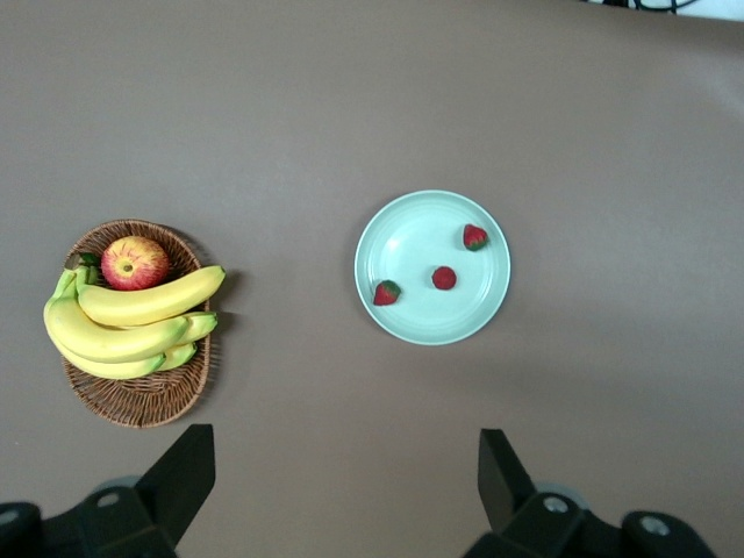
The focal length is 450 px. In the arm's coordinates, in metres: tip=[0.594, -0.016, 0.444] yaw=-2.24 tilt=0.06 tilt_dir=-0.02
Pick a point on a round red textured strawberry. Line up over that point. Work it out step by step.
Round red textured strawberry: at (445, 278)
Going straight down, the gripper lands at: (379, 317)
Gap right in the image ~ 0.086 m
Gap up in the image ~ 0.050 m
Image right, in the arm's axes = (cos(yaw), sin(yaw)) = (cos(-2.24), sin(-2.24)) = (-0.620, -0.784)
Image up, in the arm's axes = (-sin(yaw), cos(yaw)) = (0.784, -0.620)
Move = gap right * image right + gap up * image up = 0.086 * (-0.620, -0.784) + 0.050 * (0.784, -0.620) = (-0.014, -0.098) m
Goal = tip + move = (0.594, -0.016) + (-0.014, -0.098) = (0.580, -0.114) m
Distance to move = sqrt((-0.014)**2 + (-0.098)**2) = 0.099 m
Lined up before the move (within 0.02 m)? 0.099 >= 0.02, so no
